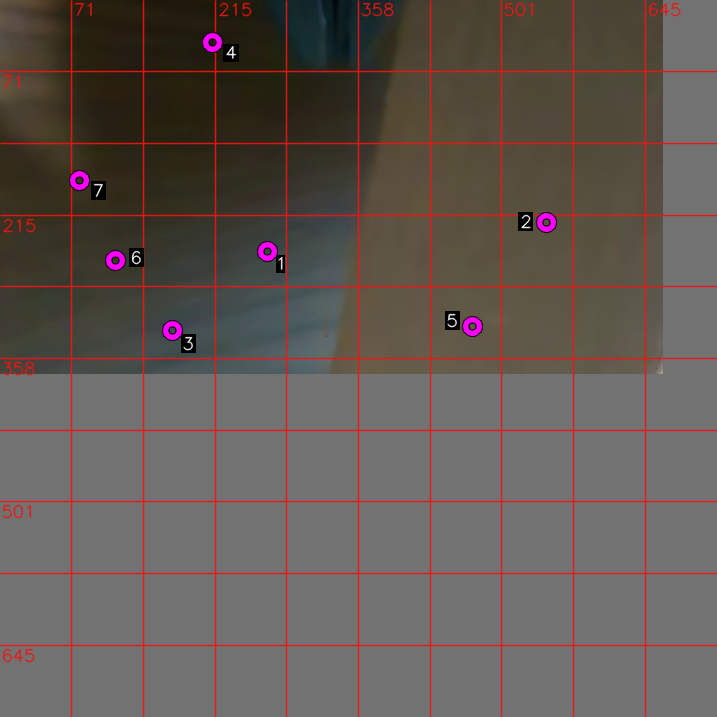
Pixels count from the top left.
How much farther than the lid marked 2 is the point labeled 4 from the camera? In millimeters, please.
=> 91 mm
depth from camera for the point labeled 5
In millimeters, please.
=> 82 mm
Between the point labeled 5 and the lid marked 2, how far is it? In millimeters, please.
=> 18 mm
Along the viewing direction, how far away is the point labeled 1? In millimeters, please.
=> 192 mm
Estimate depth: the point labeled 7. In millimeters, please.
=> 139 mm
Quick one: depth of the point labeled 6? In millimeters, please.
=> 148 mm
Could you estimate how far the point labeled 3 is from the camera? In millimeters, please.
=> 164 mm
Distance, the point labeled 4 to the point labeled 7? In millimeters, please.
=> 54 mm
